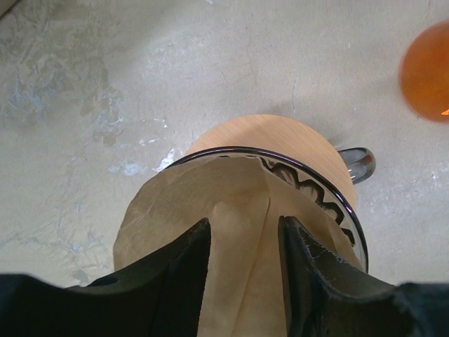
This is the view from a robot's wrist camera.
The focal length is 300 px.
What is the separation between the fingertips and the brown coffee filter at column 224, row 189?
0.028 meters
